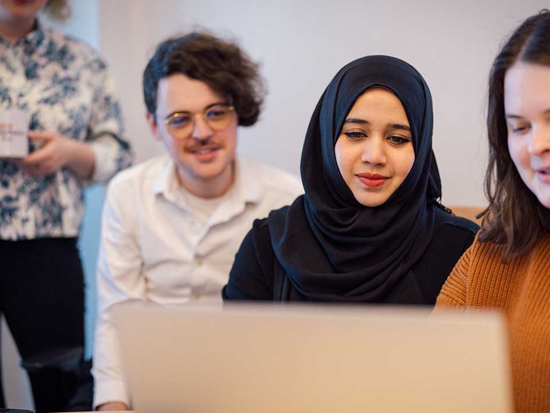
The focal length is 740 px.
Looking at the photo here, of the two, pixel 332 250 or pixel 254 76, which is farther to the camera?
pixel 254 76

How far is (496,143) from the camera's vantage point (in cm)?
120

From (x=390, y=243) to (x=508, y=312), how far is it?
1.32 ft

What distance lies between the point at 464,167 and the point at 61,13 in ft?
4.48

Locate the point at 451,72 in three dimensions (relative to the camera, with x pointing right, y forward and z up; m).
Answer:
(0.50, 2.10, 0.38)

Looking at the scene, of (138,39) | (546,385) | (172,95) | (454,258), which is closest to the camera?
(546,385)

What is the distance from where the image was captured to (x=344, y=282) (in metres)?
1.50

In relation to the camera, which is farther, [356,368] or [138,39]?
[138,39]

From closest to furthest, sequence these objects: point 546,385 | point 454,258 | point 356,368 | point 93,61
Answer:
point 356,368 → point 546,385 → point 454,258 → point 93,61

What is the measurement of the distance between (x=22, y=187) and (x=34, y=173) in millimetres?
56

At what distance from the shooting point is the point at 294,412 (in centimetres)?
75

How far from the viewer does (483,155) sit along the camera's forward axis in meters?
1.93

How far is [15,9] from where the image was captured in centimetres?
219

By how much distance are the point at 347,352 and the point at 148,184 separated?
145cm

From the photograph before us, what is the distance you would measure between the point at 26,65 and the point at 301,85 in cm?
88

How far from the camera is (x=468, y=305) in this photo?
121 cm

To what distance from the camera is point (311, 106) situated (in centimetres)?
246

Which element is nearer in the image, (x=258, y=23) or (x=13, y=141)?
(x=13, y=141)

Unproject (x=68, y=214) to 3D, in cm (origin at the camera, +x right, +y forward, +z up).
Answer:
(-62, 224, -2)

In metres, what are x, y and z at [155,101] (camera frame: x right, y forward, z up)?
(-0.32, 2.02, 0.28)

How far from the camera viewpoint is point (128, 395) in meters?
1.90

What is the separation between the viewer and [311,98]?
2.50 metres

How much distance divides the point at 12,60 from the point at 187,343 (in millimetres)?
1737
